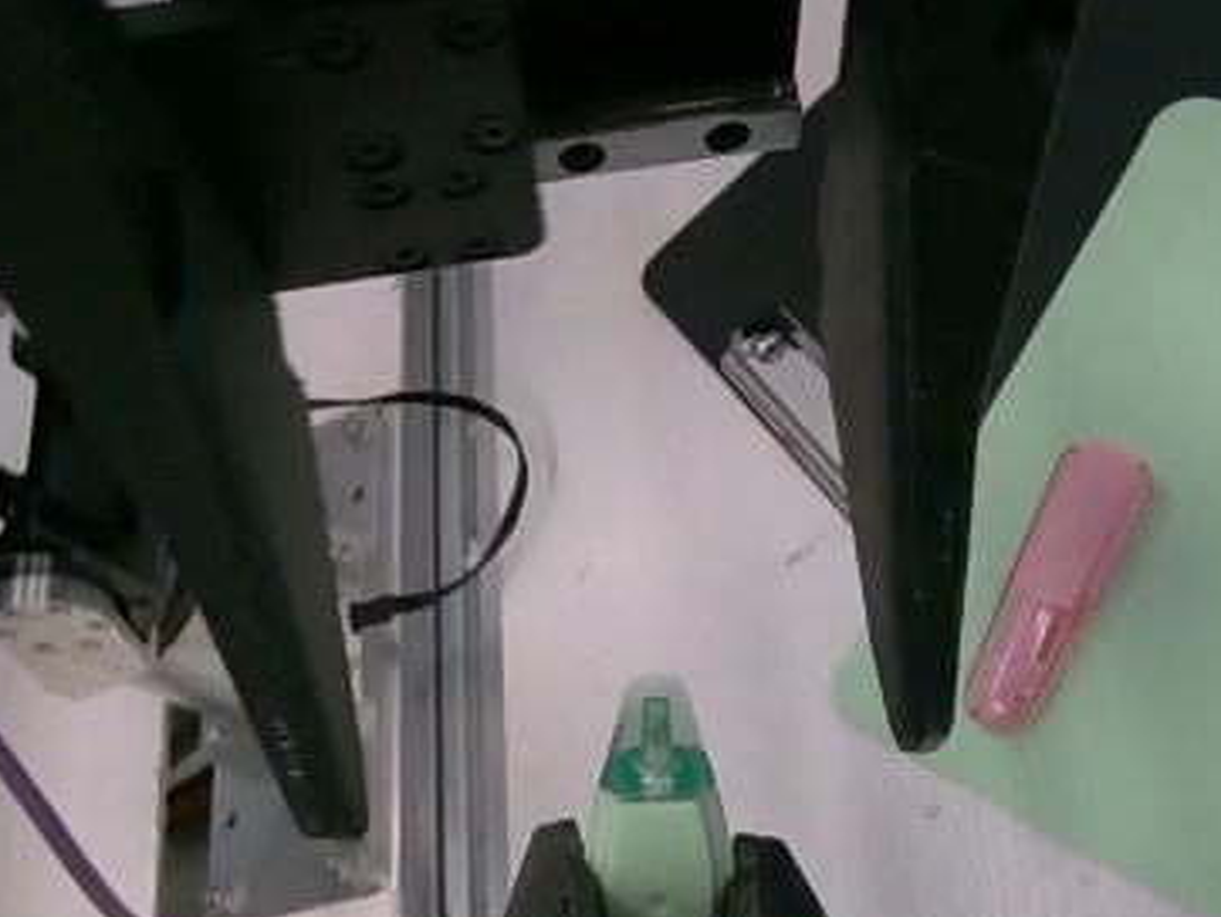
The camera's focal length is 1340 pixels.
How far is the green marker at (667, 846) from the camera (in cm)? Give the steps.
Physical size ~ 1.3 cm
Edges: (590, 858), (727, 837)
Apparent size = sqrt((727 - 590)**2 + (858 - 837)**2) = 139 px
Depth = focal length * physical size / apparent size = 1340 * 1.3 / 139 = 12.5 cm
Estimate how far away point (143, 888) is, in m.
0.518
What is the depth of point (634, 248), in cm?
50.4
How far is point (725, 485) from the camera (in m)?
0.447
